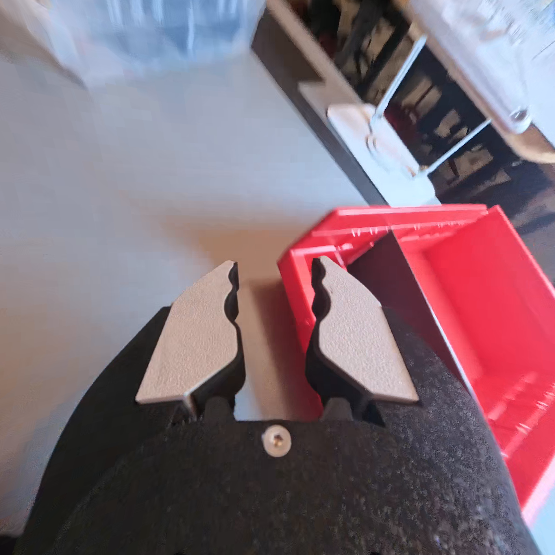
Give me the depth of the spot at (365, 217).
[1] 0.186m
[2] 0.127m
1
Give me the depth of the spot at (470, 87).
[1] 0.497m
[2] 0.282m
2
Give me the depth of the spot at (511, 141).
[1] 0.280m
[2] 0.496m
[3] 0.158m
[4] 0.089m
1
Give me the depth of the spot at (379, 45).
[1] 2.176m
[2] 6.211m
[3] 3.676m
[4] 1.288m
1
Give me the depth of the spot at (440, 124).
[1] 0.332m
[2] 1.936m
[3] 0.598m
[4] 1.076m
2
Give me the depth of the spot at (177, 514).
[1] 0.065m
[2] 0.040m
2
